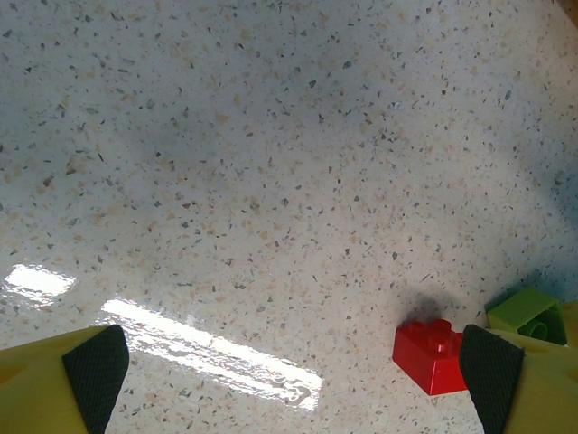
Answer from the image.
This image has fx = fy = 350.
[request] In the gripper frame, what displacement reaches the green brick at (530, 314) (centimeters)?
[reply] 13.4 centimeters right, then 6.6 centimeters down, then 8.5 centimeters forward
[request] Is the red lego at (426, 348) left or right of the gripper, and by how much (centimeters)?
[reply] 6.5 centimeters right
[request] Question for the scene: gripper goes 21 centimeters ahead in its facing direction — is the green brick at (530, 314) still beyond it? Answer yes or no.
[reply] no
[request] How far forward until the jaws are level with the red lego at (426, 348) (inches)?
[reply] 2.3 inches
